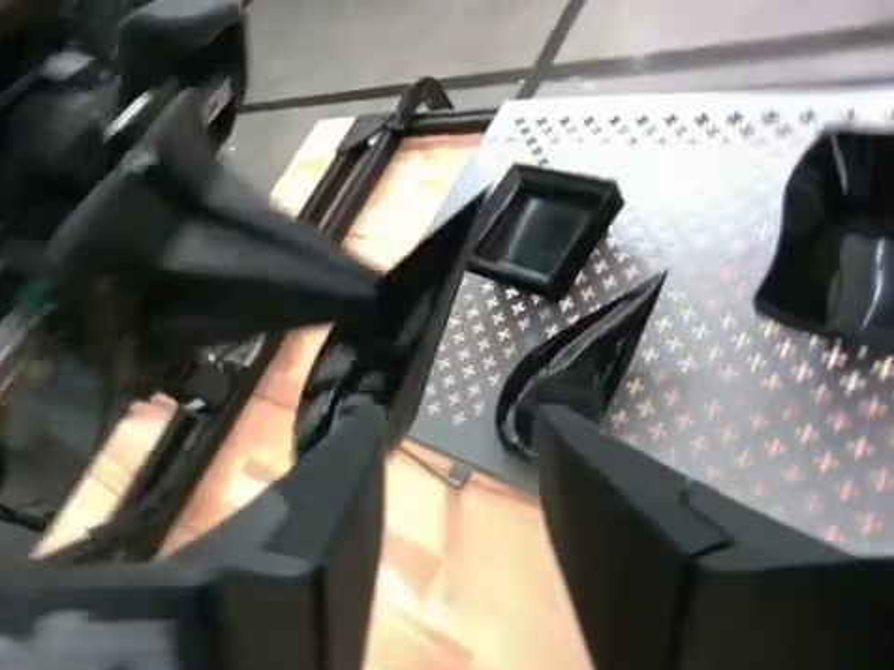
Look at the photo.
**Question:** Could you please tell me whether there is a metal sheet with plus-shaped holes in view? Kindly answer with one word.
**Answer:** Yes

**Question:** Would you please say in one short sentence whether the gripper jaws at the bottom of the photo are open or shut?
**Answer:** The gripper jaws are open.

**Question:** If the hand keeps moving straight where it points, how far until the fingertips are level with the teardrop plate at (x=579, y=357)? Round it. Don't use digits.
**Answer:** Fifteen centimetres

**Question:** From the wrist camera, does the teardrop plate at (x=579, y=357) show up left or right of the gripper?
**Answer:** Right

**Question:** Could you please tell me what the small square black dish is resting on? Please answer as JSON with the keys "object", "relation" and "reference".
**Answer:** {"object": "small square black dish", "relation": "on", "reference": "perforated metal sheet"}

